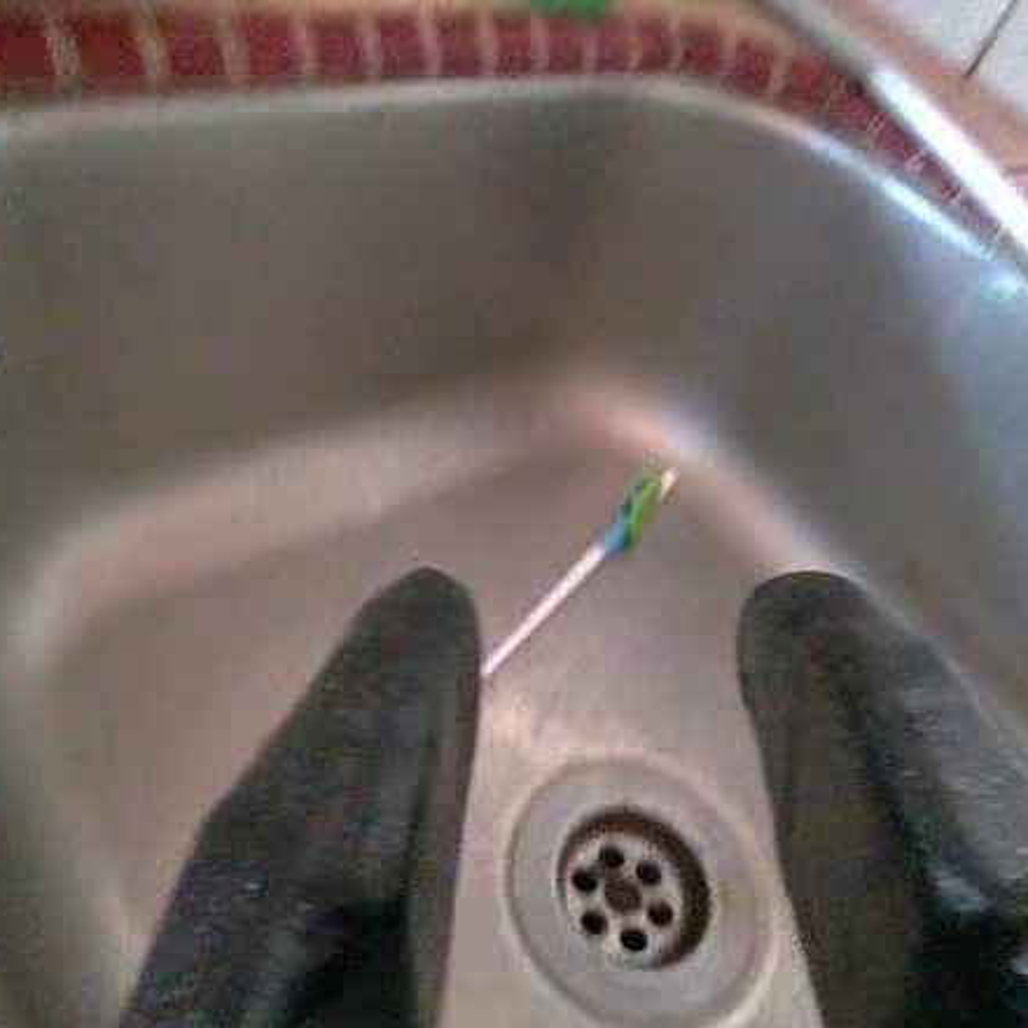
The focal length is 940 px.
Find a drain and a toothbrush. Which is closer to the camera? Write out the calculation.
Drain: at (631, 877), depth ≈ 29.8 cm
Toothbrush: at (648, 491), depth ≈ 38.3 cm
Depths: 29.8 < 38.3
Answer: drain
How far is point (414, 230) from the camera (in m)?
0.286
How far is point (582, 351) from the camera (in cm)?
37.0
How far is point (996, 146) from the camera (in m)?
0.316
